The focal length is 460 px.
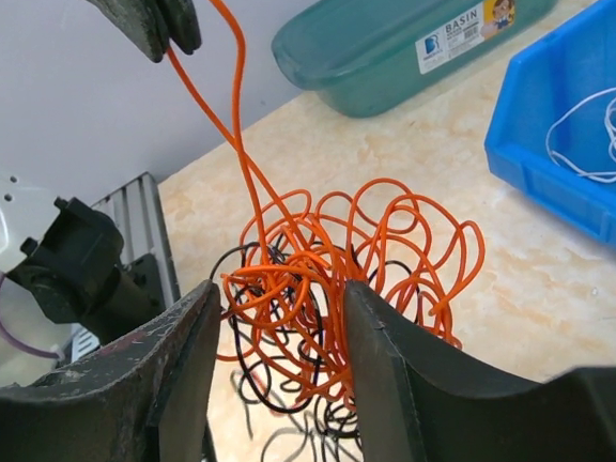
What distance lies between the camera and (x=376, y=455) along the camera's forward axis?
4.04 inches

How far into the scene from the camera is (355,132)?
56.1 cm

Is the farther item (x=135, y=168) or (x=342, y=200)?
(x=135, y=168)

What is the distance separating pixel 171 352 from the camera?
9.1cm

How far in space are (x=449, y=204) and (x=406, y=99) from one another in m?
0.189

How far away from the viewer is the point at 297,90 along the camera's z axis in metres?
0.731

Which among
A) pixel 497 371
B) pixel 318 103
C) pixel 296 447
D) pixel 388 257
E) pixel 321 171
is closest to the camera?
pixel 497 371

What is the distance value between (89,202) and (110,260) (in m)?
0.355

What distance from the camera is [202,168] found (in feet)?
2.164

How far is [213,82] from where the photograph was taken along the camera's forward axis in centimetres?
68.1

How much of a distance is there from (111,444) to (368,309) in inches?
2.75

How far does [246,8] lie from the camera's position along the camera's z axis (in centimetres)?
64.2

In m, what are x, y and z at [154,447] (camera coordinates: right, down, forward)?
(-0.026, 0.037, 0.079)

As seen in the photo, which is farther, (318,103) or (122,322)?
(318,103)

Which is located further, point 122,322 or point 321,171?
point 321,171

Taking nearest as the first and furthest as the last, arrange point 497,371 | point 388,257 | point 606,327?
1. point 497,371
2. point 606,327
3. point 388,257

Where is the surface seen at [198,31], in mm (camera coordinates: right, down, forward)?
(-26, -47, 108)

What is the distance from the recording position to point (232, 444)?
0.351m

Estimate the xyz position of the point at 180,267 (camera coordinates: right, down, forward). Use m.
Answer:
(-0.146, 0.042, 0.524)

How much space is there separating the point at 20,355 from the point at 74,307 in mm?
209

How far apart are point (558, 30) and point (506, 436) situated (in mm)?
370

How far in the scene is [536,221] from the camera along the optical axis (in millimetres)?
371

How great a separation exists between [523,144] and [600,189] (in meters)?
0.084
